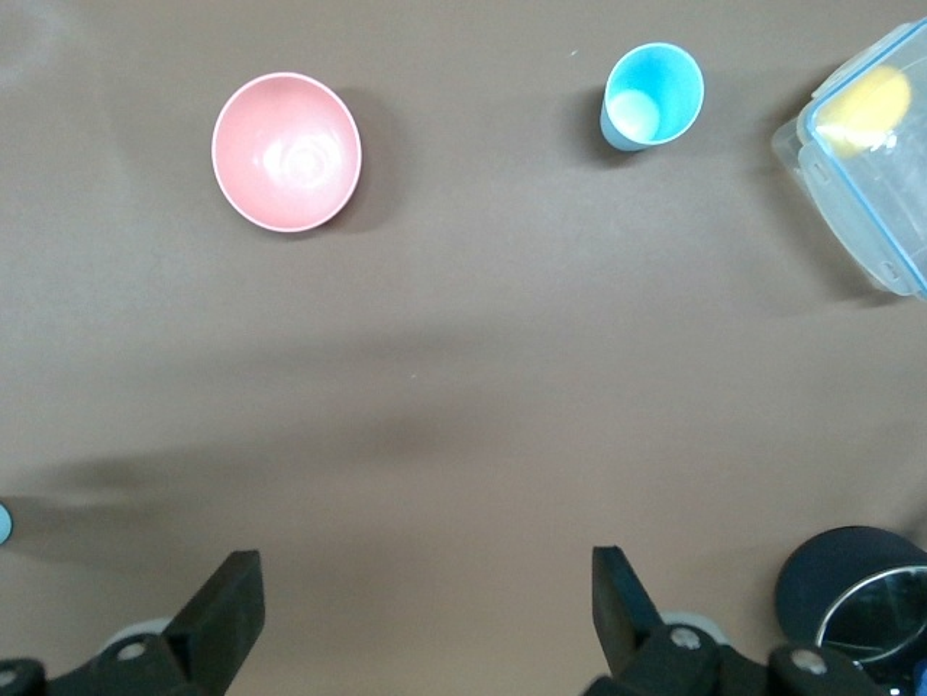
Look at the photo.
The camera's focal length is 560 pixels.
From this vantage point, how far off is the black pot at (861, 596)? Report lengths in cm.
52 centimetres
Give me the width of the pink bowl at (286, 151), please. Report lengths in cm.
14 centimetres
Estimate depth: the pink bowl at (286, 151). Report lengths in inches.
21 inches
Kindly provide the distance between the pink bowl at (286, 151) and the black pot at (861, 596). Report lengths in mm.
682 millimetres
